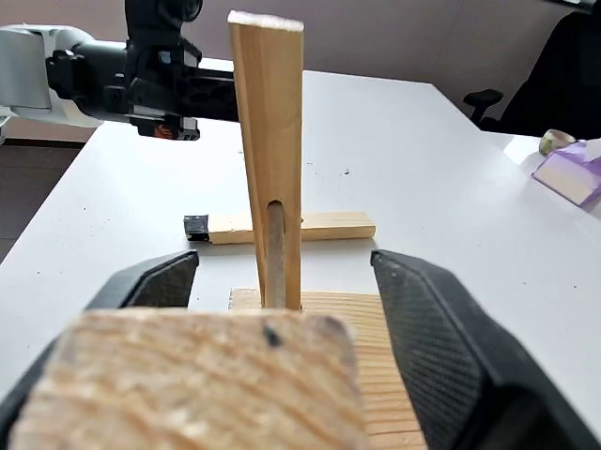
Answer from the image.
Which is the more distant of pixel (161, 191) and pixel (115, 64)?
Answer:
It's pixel (161, 191).
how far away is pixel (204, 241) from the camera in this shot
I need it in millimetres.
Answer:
That's 342 millimetres.
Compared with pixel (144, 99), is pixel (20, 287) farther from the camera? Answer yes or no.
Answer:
yes
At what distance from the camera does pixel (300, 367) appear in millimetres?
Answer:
Looks like 49 millimetres.
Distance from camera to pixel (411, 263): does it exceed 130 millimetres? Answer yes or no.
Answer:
no
